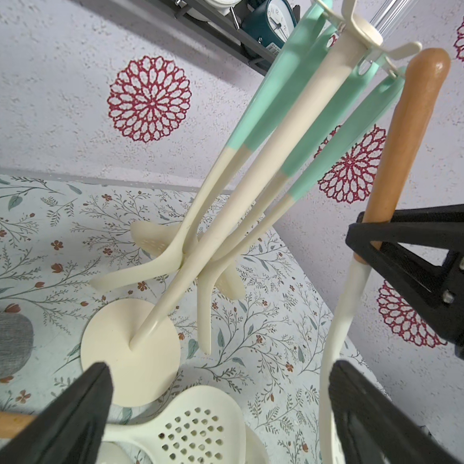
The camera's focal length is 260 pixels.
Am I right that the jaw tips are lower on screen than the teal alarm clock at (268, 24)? Yes.
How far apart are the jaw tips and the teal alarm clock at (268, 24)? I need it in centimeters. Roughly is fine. Around 44 centimeters.
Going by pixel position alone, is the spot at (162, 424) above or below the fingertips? Below.
